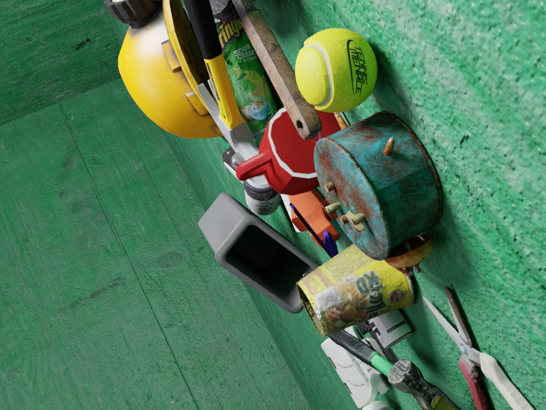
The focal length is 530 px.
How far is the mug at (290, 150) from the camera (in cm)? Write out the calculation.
Endpoints: (319, 110), (287, 194)
Actual size: about 9.6 cm
Size in pixels = sqrt((319 - 287)^2 + (194 - 110)^2) = 90 px
Distance = focal length * actual size / size in pixels = 530 * 9.6 / 90 = 56.5 cm
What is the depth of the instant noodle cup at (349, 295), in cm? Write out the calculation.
Endpoints: (308, 312), (410, 277)
Actual size: about 12.2 cm
Size in pixels = sqrt((410 - 308)^2 + (312 - 277)^2) = 108 px
Distance = focal length * actual size / size in pixels = 530 * 12.2 / 108 = 59.9 cm
